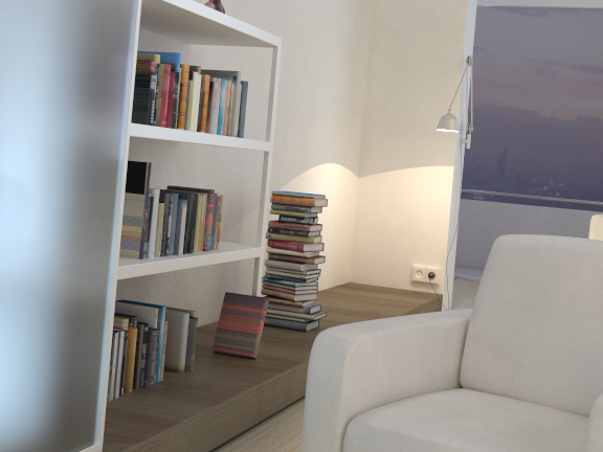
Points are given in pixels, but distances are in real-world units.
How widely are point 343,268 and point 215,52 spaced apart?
2.69 meters

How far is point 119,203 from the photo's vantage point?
2547mm

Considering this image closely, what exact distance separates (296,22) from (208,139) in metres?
2.15

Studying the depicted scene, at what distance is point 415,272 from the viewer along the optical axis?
22.1ft

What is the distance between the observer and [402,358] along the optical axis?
2641 mm

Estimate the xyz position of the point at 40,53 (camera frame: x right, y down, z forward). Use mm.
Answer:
(-608, -401, 2146)

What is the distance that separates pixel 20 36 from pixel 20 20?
0.11 feet

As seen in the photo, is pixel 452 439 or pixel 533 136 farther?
pixel 533 136

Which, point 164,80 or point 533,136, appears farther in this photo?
point 533,136

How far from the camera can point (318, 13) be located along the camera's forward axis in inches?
227

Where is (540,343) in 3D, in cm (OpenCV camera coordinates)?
(69, 34, 269)

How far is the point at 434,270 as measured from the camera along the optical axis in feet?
22.0

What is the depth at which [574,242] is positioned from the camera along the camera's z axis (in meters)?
2.76

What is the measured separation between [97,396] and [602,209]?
13.3 m

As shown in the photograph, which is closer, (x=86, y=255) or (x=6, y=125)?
(x=6, y=125)

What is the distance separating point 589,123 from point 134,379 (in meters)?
12.5

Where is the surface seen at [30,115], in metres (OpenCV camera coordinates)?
(-0.63, -0.26, 2.14)

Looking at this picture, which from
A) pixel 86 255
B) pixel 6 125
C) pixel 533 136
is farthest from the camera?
pixel 533 136

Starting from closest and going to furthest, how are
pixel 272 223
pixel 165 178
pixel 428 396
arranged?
pixel 428 396
pixel 165 178
pixel 272 223

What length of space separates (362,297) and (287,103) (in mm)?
1497

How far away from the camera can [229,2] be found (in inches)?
180

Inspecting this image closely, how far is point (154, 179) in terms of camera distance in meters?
4.07

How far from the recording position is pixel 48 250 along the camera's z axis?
2270mm
